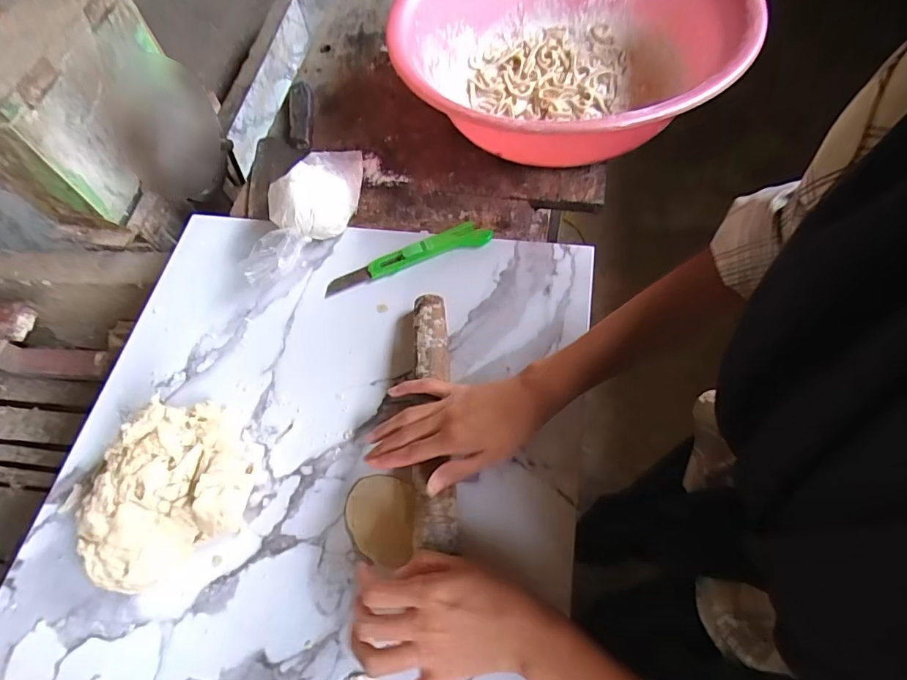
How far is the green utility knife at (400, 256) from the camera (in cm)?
54.7
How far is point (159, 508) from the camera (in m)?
0.39
